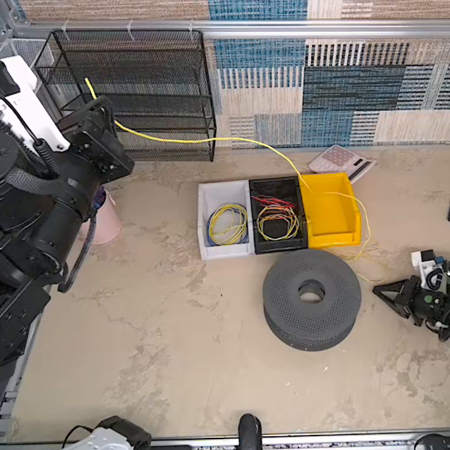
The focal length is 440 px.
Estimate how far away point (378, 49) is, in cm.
105.7
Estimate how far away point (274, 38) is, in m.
1.02
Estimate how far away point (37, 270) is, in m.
0.37
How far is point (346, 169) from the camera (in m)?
1.17
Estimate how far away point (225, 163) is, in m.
1.23
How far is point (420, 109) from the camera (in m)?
1.20
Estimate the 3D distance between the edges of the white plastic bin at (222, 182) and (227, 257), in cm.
19.0
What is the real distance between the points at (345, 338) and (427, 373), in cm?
16.6
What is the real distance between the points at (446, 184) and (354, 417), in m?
0.64
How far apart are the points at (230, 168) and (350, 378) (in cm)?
61.3
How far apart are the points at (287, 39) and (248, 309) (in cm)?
62.0
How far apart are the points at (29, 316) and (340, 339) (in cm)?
66.8
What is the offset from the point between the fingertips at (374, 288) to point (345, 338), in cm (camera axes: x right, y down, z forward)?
-6.8, 9.4, -4.0
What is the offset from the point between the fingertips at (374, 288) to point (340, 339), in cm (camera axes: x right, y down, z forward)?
-7.9, 9.5, -4.3
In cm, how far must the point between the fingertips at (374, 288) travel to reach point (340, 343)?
13.7
